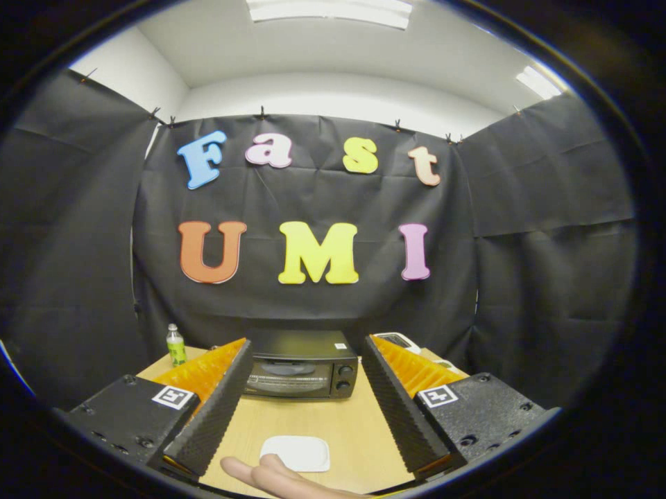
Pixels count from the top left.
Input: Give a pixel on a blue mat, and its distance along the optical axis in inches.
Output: This photo doesn't show any blue mat.
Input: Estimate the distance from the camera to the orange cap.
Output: There isn't an orange cap in this view.
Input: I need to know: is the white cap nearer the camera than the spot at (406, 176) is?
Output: Yes.
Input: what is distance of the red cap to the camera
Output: This photo doesn't show any red cap.
